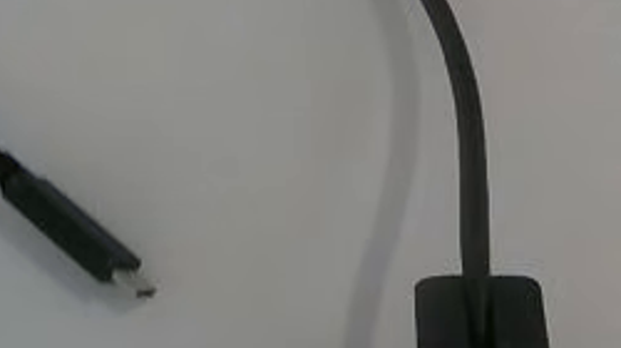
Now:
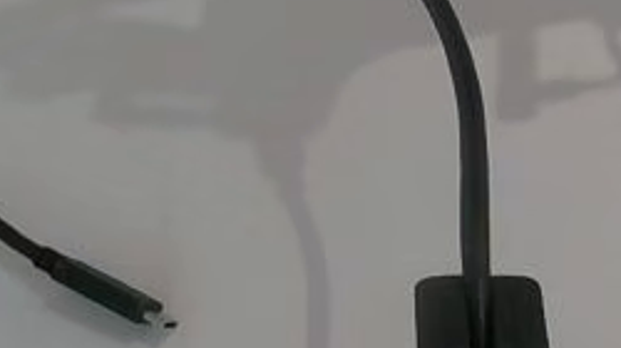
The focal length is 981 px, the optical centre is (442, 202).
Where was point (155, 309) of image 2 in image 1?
[129, 267]
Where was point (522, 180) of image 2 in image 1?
out of view
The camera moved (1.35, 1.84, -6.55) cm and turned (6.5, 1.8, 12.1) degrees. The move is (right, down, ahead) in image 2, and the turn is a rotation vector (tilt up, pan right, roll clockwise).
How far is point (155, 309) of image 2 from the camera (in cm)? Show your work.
Same point in image 1: (129, 267)
Lens distortion: small
Corrected for the turn = (129, 267) rotated by (-6.5, -1.8, -12.1) degrees = (122, 450)
Disparity in y = 450 - 309 = 141 px
Pixels from centre = 450 - 202 = 248 px
Depth = (focal length * move down - pixels from centre * move ahead) / disparity = (981 * 1.84 - 248 * (-6.55)) / 141 = (1805.04 - (-1624.4)) / 141 = 3429.44 / 141 = 24.3 cm
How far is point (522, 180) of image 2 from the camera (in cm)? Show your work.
Same point in image 1: out of view, so can't triangulate
Estimated depth ≈ 27.4 cm
